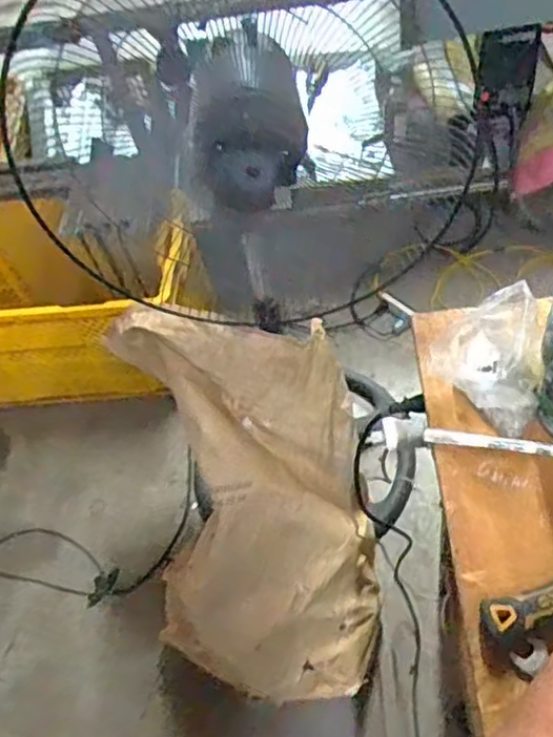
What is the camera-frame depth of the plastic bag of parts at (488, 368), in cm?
62.6
